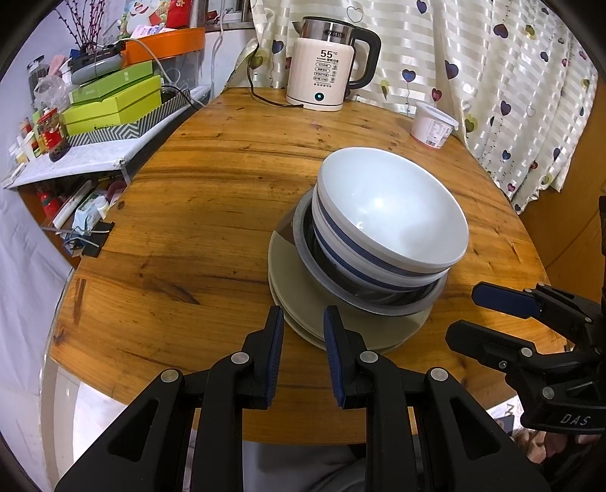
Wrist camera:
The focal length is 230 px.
Is the point at <266, 305> nearer the camera than the point at <230, 374>, or is it the reverse?

point at <230, 374>

Is the point at <444, 151> nearer the camera than the point at <130, 179>, or is it the reverse?

point at <130, 179>

Is the point at <350, 149> nearer the camera than the point at <311, 147>, or is it the reverse?

point at <350, 149>

Give me the range from the camera to the point at <227, 200>. I need it in millimeters.

254

For the log: distance between the point at <130, 179> and the point at <350, 149> (millimeters)?

434

Straight-line distance, the point at <227, 200> to the point at <230, 374> (millimeters)?

220

